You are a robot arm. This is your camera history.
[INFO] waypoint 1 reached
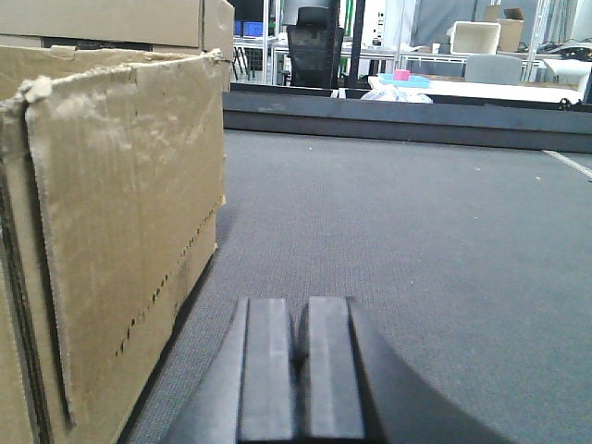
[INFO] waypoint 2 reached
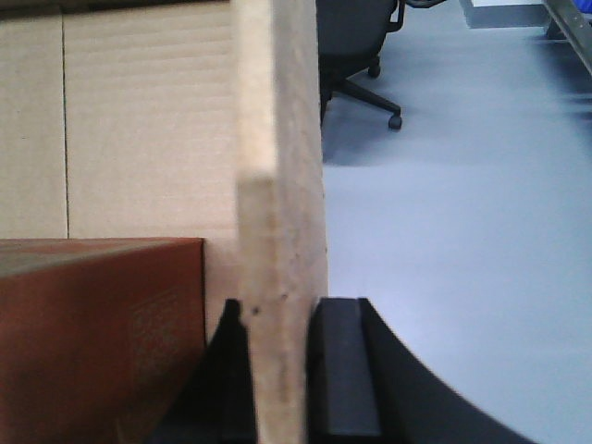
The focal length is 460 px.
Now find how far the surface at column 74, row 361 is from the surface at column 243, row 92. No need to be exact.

0.12 m

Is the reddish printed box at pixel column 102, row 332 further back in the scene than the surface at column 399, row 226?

No

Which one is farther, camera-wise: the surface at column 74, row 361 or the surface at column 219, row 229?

The surface at column 219, row 229

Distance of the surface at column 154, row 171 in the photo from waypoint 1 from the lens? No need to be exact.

0.25 m

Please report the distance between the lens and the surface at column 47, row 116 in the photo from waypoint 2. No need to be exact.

0.29 m

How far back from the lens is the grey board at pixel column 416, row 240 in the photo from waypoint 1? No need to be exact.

0.53 m

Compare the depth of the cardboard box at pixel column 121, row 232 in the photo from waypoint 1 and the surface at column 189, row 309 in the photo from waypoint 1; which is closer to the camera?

The cardboard box at pixel column 121, row 232 in the photo from waypoint 1

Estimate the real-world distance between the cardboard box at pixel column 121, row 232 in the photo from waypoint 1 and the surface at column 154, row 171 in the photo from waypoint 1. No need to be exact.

0.06 m

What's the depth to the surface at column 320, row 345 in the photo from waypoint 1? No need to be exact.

0.09 m

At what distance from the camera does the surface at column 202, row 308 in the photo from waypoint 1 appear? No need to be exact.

0.39 m

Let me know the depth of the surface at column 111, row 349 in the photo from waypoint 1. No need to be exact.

0.20 m

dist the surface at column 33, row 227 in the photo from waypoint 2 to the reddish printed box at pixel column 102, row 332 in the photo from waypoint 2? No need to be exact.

0.14 m

